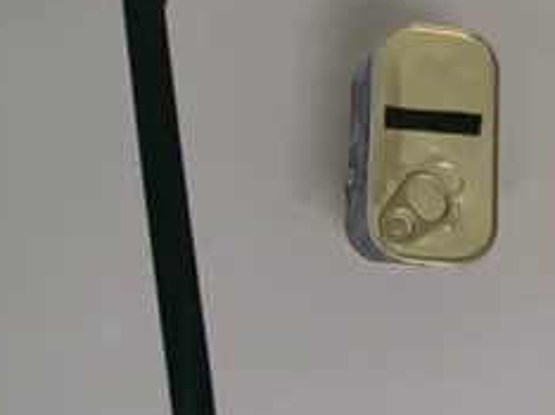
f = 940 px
Based on the photo, the length of the tin is estimated at 101 millimetres.
The physical width of the tin comes out to 62 millimetres.
The z-distance from the camera to the tin is 392 millimetres.
